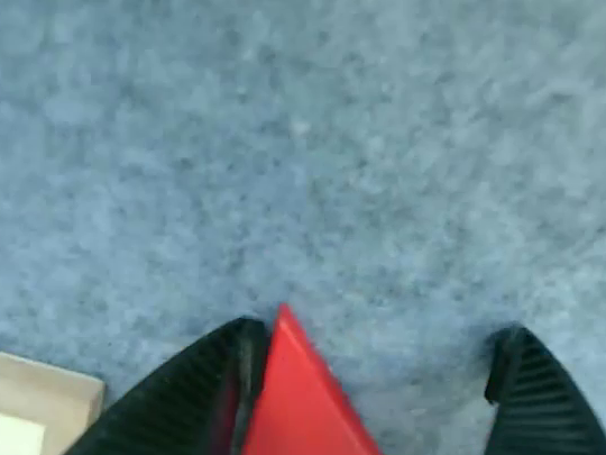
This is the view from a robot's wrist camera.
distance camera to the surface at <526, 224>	10.3 centimetres
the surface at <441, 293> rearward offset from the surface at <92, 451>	2.9 centimetres
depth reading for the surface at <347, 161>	9.9 centimetres
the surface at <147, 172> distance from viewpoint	10.0 centimetres
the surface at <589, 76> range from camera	9.4 centimetres
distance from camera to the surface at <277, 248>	10.5 centimetres
